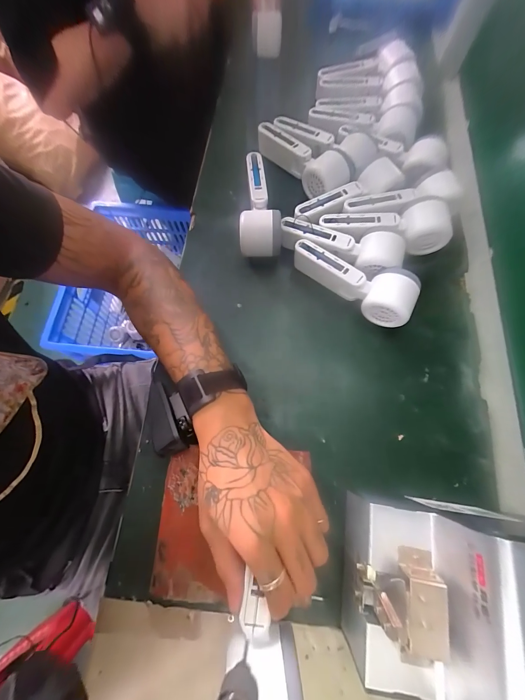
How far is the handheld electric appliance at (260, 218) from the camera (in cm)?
41.9
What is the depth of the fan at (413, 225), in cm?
38.1
